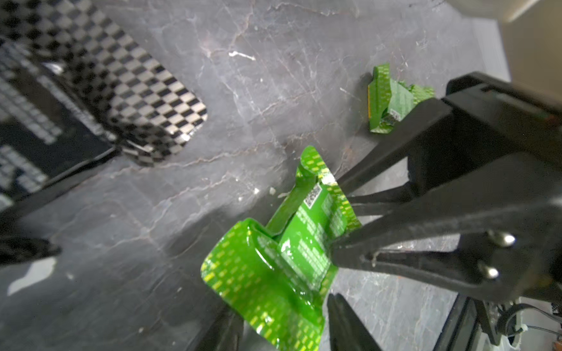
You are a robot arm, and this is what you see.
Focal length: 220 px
the point at x=430, y=142 vs the point at x=411, y=209 closest: point at x=411, y=209
the black packet near x=79, y=97 depth value (inches): 3
closer to viewer the point at x=414, y=190 vs the bright green cookie packet near x=279, y=267: bright green cookie packet near x=279, y=267
the point at x=390, y=331 vs the point at x=146, y=154 farther: point at x=390, y=331
straight-line distance the black packet near x=79, y=97 to the bright green cookie packet near x=279, y=267 (inches): 3
farther target (the point at x=99, y=54, the point at x=376, y=29): point at x=376, y=29
est. distance the point at x=430, y=142 to the point at x=390, y=331 (inches): 5
